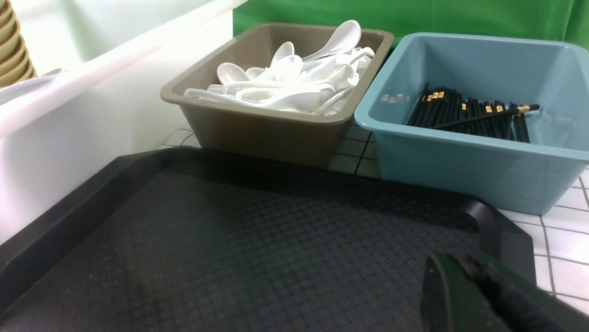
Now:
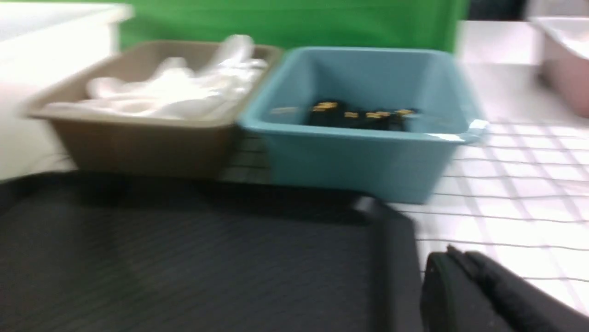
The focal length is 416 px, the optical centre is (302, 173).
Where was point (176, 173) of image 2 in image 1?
[289, 160]
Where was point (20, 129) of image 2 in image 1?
[158, 109]
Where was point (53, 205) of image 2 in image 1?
[183, 180]
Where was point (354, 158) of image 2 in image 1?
[468, 162]
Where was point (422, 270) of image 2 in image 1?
[537, 286]
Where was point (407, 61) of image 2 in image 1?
[533, 52]
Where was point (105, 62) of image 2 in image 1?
[226, 46]
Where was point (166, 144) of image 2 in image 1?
[283, 133]
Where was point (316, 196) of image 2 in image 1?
[423, 194]
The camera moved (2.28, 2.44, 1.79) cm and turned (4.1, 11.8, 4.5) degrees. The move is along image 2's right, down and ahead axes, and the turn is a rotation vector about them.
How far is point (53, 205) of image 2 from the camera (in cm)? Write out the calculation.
In image 1: (183, 180)
Lens distortion: small
With the camera's turn undone = (183, 180) rotated by (-4.1, -11.8, -4.5) degrees = (84, 226)
Parallax in x = 84 - 53 = 31 px
Pixels from centre = 84 - 302 = -218 px
Depth = (focal length · move right - pixels from centre · move ahead) / parallax = (416 · 2.28 - (-218) · 1.79) / 31 = (948.48 - (-390.22)) / 31 = 1338.7 / 31 = 43.2 cm
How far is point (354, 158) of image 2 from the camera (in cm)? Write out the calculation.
In image 1: (468, 162)
Lens distortion: small
With the camera's turn undone = (468, 162) rotated by (-4.1, -11.8, -4.5) degrees = (375, 183)
Parallax in y = 183 - 158 = 25 px
Pixels from centre = 183 - 173 = 10 px
Depth = (focal length · move down - pixels from centre · move ahead) / parallax = (416 · 2.44 - 10 · 1.79) / 25 = (1015.04 - 17.9) / 25 = 997.14 / 25 = 39.9 cm
